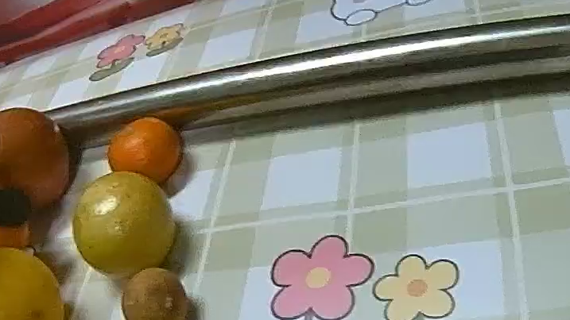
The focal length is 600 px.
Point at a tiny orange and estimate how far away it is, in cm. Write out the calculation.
Pixel: (145, 145)
Edge pixels: (112, 138), (181, 156)
Size in the image = sqrt((181 - 112)^2 + (156 - 138)^2) = 71 px
Real size: about 3.7 cm
Depth = focal length * real size / size in the image = 600 * 3.7 / 71 = 31.3 cm
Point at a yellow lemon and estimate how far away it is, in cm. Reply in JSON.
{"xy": [0, 299], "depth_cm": 22.9}
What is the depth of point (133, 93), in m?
0.318
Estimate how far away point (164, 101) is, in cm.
30.5
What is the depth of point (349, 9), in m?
0.346
